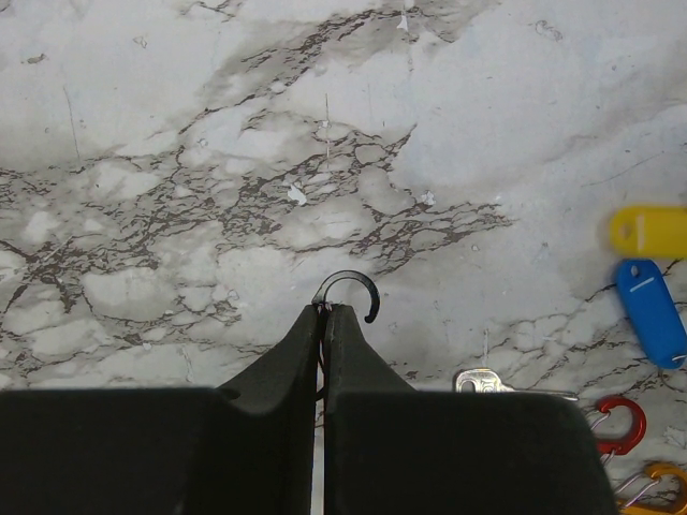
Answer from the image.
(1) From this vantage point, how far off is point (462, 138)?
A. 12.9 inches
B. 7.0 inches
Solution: B.
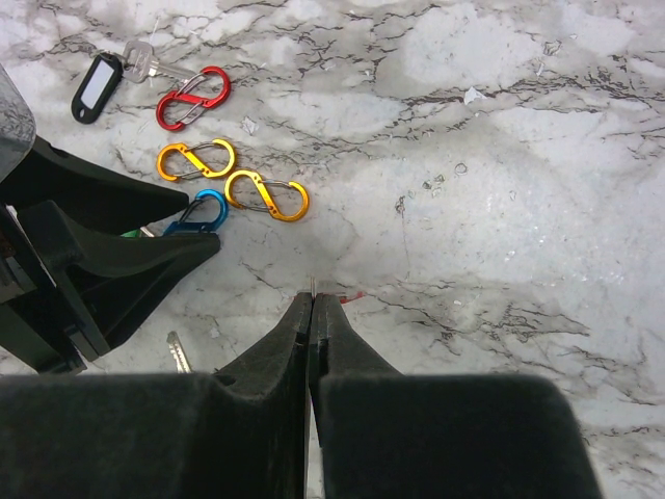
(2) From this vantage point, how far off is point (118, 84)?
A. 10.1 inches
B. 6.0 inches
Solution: A.
